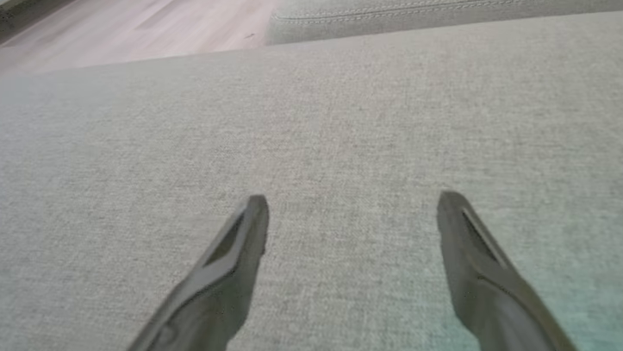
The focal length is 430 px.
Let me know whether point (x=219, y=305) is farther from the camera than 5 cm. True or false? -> true
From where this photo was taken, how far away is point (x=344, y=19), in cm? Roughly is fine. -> 44 cm
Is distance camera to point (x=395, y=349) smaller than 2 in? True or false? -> false
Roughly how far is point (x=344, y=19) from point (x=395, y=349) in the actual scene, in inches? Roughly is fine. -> 15 in
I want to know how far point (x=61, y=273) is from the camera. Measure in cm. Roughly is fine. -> 16 cm
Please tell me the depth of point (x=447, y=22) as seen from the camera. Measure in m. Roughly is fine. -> 0.41 m
